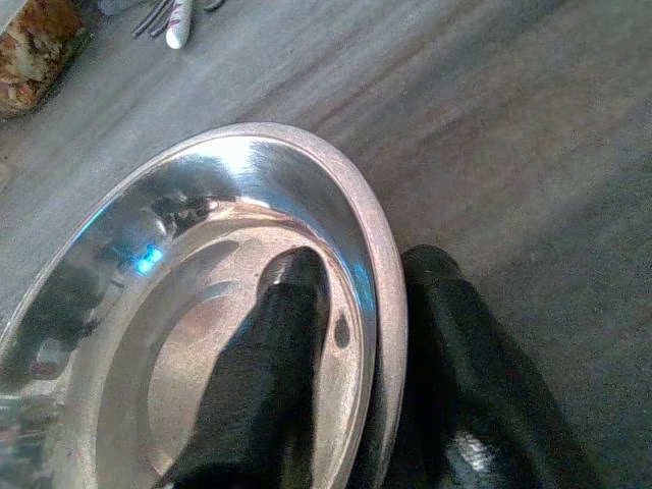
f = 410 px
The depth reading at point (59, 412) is 16 cm.
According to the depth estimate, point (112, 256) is 17 cm from the camera.
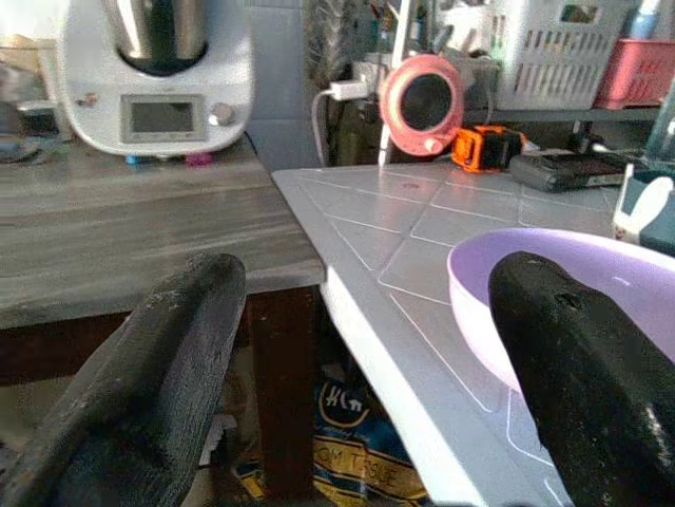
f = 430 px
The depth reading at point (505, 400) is 23 cm.
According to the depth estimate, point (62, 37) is 61 cm from the camera.
